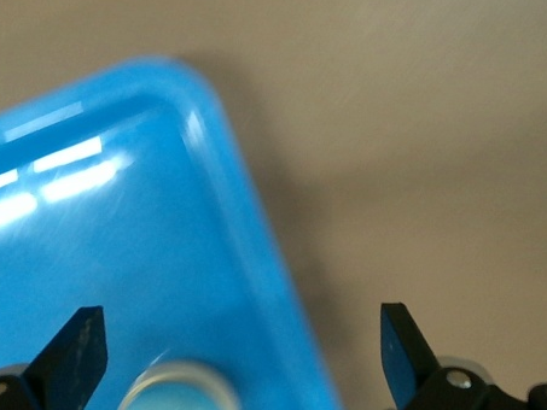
tip-to-bell offset: 3.8 cm left, then 7.9 cm down, then 6.3 cm forward
depth of the tray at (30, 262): 25.2 cm
the tray left/right from fingers: 12.0 cm left
